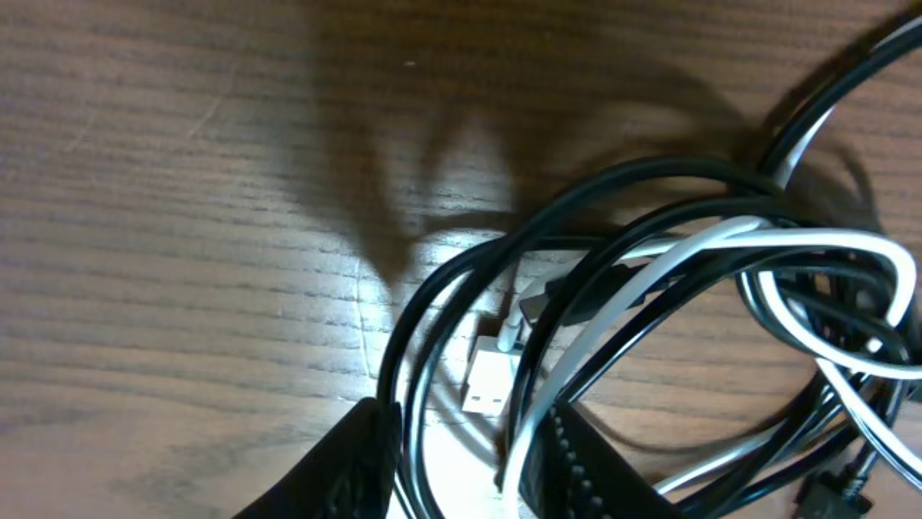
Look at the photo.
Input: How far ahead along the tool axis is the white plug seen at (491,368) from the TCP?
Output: 1.1 inches.
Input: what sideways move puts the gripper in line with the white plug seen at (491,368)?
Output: 0.3 inches right.
